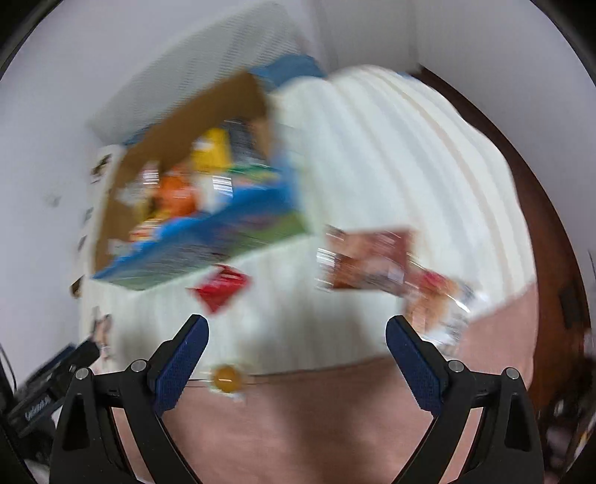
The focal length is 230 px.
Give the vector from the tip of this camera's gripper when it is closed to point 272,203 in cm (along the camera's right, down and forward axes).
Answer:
(-2.2, -7.8, 6.6)

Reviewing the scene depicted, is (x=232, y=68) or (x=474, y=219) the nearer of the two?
(x=474, y=219)

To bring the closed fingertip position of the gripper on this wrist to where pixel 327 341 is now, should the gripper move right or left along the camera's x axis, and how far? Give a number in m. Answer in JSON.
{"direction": "right", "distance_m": 0.031}

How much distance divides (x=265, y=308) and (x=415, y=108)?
1.090ft

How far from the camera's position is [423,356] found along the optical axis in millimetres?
70

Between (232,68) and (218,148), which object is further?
(232,68)

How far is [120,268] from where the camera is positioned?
247 millimetres

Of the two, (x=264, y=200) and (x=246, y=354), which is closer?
(x=264, y=200)

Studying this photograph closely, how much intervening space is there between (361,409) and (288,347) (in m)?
0.11

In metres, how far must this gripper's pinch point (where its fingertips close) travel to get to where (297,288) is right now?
0.12

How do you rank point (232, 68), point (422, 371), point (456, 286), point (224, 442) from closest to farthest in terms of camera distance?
1. point (422, 371)
2. point (456, 286)
3. point (224, 442)
4. point (232, 68)

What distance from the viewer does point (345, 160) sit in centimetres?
26.1

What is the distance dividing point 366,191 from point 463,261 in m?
0.13

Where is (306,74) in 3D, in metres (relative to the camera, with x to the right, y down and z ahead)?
(0.048, -0.870, 0.880)

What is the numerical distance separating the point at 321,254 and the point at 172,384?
0.649ft

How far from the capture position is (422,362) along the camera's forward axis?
0.226 ft

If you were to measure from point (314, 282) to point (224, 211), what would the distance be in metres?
0.12

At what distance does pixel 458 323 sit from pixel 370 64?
6.611 feet

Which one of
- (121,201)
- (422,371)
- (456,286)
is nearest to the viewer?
(422,371)

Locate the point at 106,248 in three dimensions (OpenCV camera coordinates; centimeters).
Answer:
(-31.8, -0.5, 28.8)

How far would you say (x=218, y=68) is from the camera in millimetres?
1048

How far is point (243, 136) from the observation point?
11.66 inches

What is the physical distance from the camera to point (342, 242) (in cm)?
23.1

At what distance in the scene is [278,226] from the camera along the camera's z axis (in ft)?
0.77

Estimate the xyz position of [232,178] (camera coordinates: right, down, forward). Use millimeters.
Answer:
(-76, -88, 259)

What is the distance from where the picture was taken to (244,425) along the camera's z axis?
0.739 ft

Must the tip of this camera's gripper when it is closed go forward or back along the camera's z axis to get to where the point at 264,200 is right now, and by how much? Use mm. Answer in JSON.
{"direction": "forward", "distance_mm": 60}
